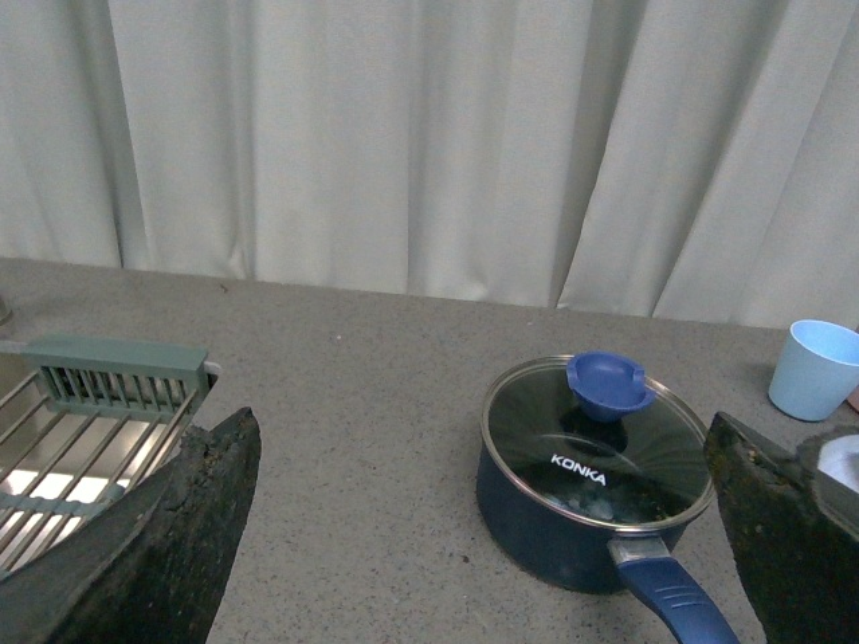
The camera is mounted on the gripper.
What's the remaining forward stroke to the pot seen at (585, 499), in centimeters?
roughly 15.8 cm
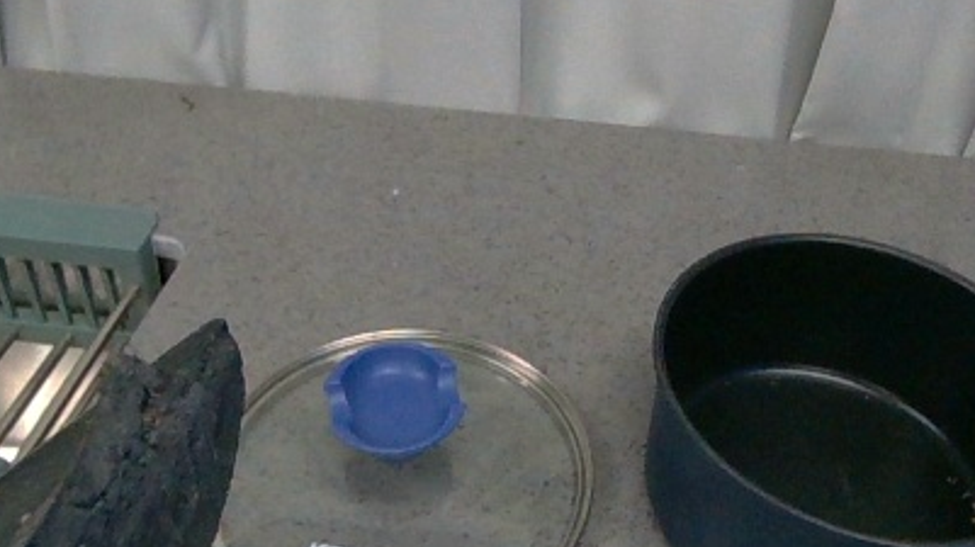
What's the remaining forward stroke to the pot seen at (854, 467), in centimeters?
roughly 24.1 cm
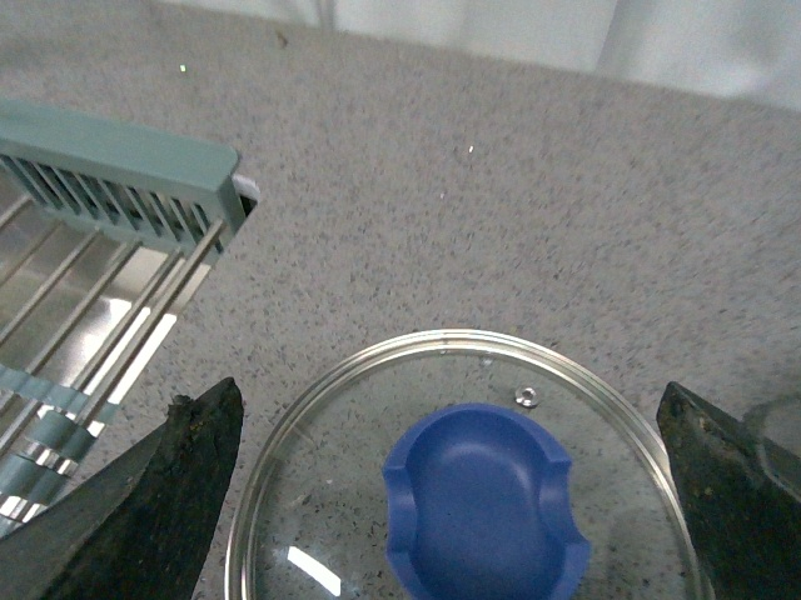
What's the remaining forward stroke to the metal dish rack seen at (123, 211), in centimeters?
roughly 25.6 cm
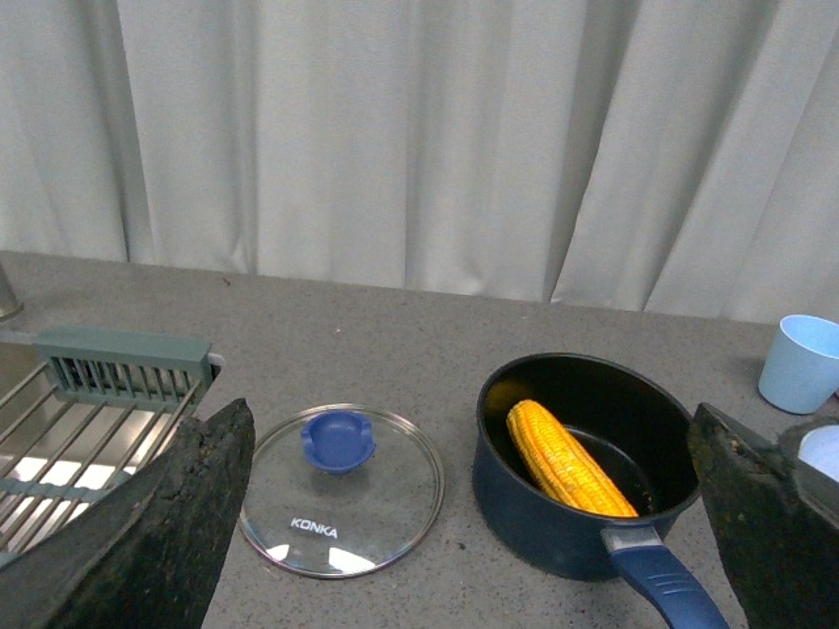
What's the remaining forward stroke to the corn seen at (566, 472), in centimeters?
roughly 19.4 cm
